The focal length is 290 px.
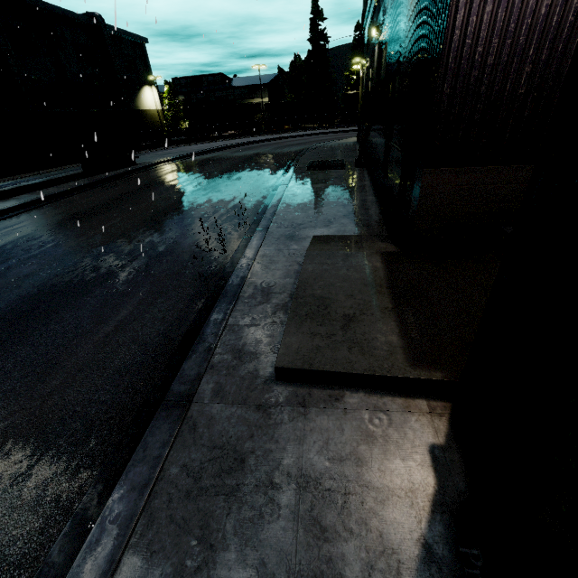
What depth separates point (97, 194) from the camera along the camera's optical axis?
14797 millimetres

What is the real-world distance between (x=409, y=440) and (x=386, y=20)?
13328 millimetres

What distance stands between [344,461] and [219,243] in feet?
20.1

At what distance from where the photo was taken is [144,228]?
31.2 ft

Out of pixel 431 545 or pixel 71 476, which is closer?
pixel 431 545

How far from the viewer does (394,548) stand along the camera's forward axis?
2.03 metres

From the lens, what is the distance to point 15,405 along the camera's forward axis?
11.9ft

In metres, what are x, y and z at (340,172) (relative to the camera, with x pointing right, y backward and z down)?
(2.54, -14.13, -5.68)

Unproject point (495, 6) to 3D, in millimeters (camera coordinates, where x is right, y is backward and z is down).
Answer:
(2635, -3689, -3603)

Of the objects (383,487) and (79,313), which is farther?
(79,313)

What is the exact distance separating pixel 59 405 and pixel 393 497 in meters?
3.92

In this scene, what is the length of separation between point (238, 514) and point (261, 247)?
534 centimetres

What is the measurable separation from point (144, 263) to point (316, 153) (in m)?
18.0

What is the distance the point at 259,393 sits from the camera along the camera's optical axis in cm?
324

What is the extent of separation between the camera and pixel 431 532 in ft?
6.87

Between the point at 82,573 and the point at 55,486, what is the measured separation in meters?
1.14

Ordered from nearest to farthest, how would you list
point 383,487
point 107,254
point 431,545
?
1. point 431,545
2. point 383,487
3. point 107,254

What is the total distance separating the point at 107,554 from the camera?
209 centimetres

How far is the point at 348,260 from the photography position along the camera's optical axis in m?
5.41

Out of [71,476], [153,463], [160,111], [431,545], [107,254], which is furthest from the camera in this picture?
[160,111]

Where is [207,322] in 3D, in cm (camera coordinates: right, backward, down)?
(-124, -438, 51)

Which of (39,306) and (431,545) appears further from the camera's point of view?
(39,306)

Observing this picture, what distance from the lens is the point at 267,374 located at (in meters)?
3.47
